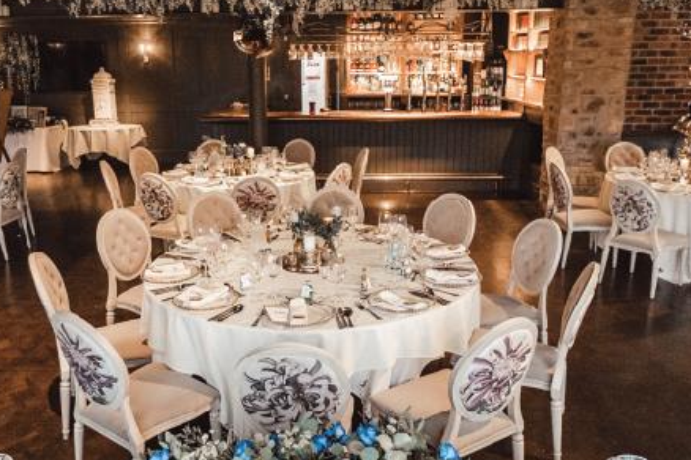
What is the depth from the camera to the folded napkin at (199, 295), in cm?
327.6
